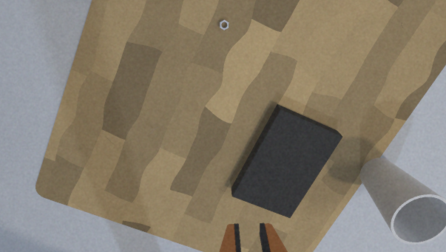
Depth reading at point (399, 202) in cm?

About 32.9 centimeters.

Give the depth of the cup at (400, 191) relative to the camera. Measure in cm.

About 33.9 centimeters.

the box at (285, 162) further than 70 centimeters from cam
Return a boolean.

False

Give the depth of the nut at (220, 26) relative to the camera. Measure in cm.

About 33.6 centimeters.

